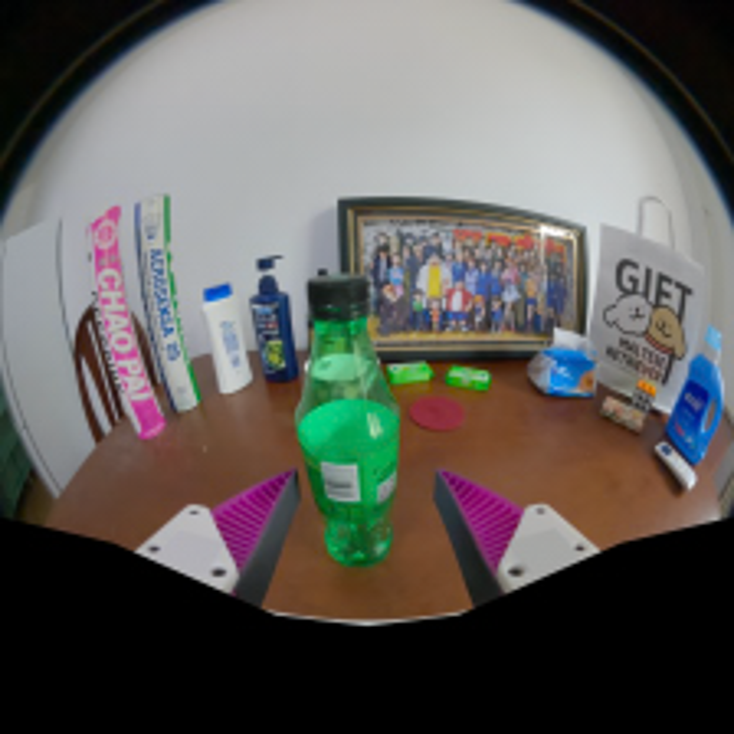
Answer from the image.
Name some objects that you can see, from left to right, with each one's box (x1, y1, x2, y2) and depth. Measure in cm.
1. white green long box: [134, 193, 200, 413], 31.1 cm
2. white bottle: [203, 285, 252, 393], 46.2 cm
3. dark blue pump bottle: [249, 256, 298, 383], 49.1 cm
4. green plastic bottle: [295, 275, 400, 567], 14.9 cm
5. framed group photo: [338, 197, 587, 360], 57.6 cm
6. small green packet: [387, 360, 433, 383], 54.2 cm
7. red round coaster: [410, 396, 465, 433], 44.6 cm
8. small green packet: [446, 367, 492, 390], 52.1 cm
9. blue tissue pack: [528, 347, 596, 396], 45.3 cm

